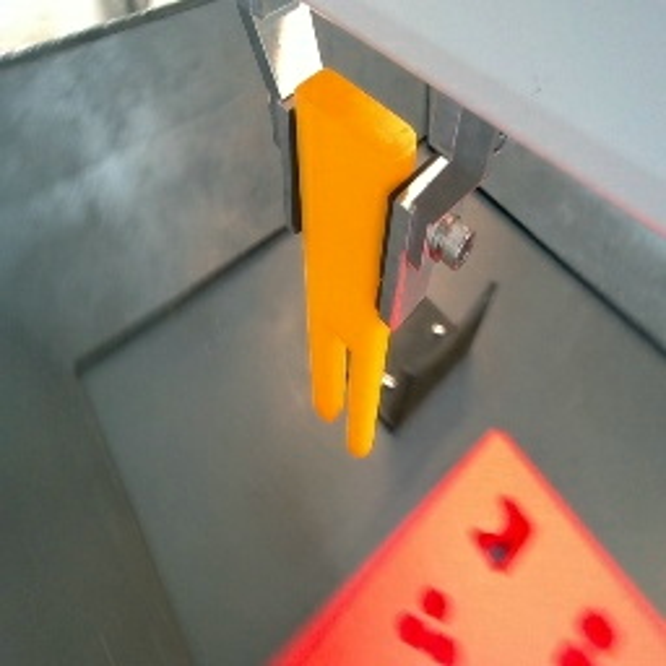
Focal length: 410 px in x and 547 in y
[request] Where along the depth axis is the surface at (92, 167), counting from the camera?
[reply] 15.2 inches
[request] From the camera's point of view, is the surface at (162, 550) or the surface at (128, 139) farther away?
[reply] the surface at (128, 139)
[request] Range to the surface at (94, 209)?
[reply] 15.3 inches
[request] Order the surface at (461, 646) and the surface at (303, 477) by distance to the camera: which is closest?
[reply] the surface at (461, 646)
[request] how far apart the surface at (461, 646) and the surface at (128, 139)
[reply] 17.0 inches
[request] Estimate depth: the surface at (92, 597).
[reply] 10.2 inches
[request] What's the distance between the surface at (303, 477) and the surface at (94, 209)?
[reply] 10.8 inches
